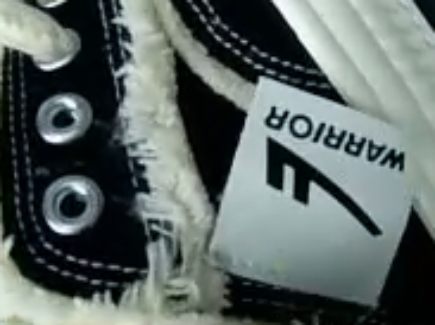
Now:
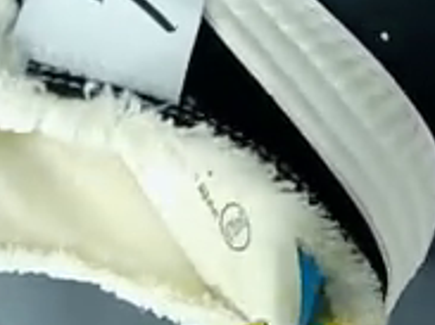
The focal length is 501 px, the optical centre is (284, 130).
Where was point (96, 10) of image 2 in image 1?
[299, 213]
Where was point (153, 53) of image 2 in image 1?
[356, 257]
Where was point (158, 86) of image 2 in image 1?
[361, 289]
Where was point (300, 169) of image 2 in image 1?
out of view
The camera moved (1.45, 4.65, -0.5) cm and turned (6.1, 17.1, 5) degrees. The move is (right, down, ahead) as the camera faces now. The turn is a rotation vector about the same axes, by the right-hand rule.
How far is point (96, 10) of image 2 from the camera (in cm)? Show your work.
Same point in image 1: (299, 213)
Lens distortion: too large to triangulate
Depth ≈ 8.7 cm
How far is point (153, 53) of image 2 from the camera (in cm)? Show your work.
Same point in image 1: (356, 257)
Lens distortion: too large to triangulate
Depth ≈ 9.1 cm
